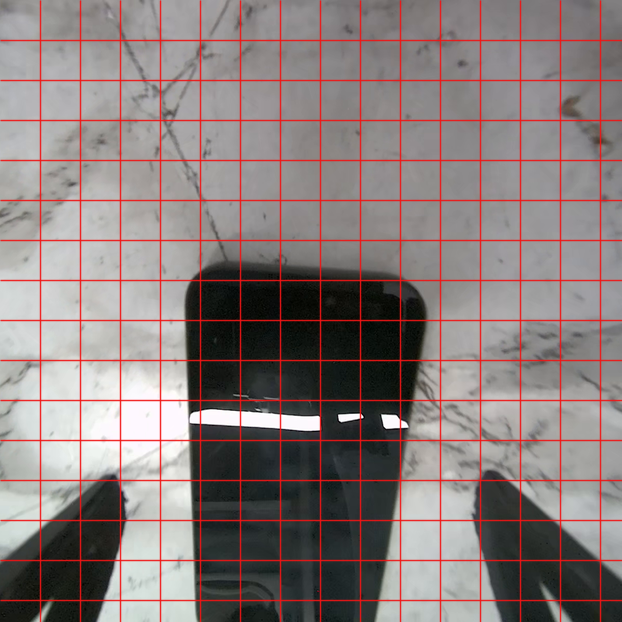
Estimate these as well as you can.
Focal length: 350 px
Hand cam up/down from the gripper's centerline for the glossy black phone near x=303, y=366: up
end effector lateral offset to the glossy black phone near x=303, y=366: 0.4 cm right
